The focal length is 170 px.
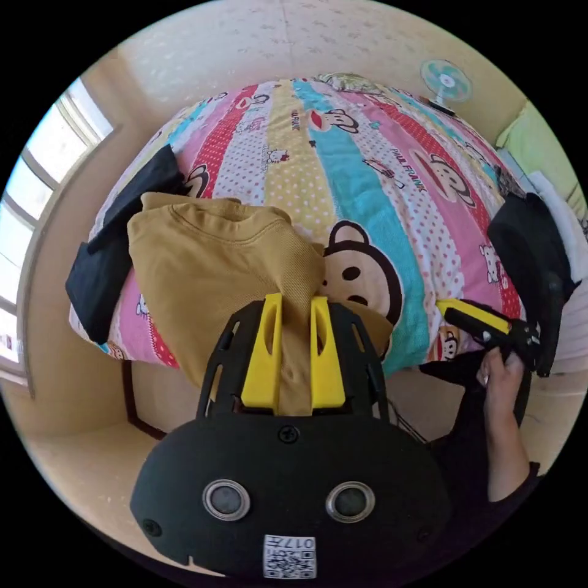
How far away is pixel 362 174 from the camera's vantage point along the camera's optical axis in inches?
11.31

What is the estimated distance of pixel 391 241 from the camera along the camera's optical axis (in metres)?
0.238

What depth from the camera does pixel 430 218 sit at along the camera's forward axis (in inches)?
9.73

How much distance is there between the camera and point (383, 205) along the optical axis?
10.30 inches

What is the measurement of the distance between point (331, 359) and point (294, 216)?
250mm

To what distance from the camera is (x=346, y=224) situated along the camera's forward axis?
0.820 ft

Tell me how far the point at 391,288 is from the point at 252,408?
0.732 feet

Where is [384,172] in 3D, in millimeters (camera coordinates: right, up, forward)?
(193, 285, 291)

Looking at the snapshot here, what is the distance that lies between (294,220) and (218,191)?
0.191 meters

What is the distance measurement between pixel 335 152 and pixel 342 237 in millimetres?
270

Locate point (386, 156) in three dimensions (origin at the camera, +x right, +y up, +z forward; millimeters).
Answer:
(225, 364, 309)

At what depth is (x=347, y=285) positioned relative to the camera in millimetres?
222

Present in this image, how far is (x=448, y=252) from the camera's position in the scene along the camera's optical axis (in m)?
0.223

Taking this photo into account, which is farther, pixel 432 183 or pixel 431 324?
pixel 432 183

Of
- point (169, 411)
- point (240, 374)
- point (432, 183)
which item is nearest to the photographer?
point (240, 374)

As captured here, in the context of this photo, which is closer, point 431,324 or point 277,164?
point 431,324

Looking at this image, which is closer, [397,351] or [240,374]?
[240,374]

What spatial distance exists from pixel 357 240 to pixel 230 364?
0.239 meters

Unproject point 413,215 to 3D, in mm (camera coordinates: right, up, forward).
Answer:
(216, 157, 254)

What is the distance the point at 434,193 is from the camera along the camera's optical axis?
0.860 feet

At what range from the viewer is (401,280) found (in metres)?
0.218

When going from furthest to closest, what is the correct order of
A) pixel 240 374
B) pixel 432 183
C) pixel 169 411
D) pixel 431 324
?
1. pixel 169 411
2. pixel 432 183
3. pixel 431 324
4. pixel 240 374
